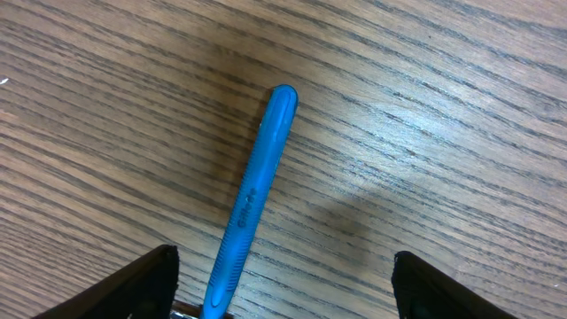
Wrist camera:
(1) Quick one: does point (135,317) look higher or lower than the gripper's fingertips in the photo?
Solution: Lower.
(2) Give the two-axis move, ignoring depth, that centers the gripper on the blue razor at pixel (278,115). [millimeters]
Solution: Left 1 mm and up 42 mm.
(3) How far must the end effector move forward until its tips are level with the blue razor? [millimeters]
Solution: 27 mm.
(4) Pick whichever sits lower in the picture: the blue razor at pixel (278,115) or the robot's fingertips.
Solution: The robot's fingertips.
